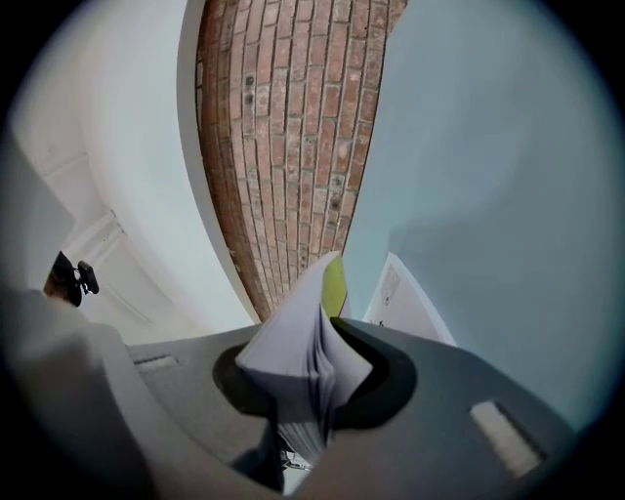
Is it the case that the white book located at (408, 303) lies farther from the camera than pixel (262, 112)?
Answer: no
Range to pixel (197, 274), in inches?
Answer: 35.3 in
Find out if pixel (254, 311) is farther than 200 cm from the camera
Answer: no
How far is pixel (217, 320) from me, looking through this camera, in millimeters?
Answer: 1619 mm
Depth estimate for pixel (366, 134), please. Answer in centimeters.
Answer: 40.6 cm
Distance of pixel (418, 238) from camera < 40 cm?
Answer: yes
